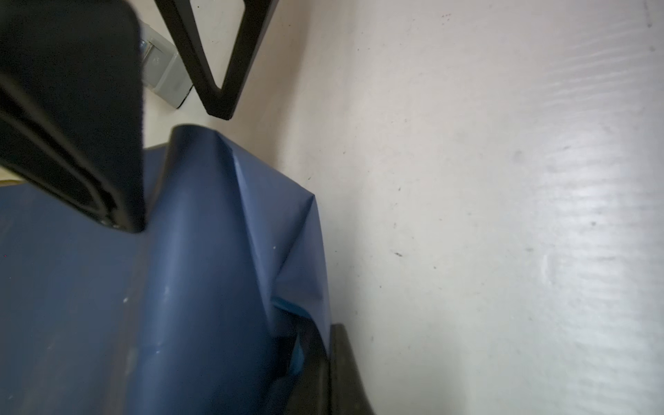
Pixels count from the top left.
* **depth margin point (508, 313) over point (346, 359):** 2 centimetres
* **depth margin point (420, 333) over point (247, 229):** 2 centimetres
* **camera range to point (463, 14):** 13 centimetres
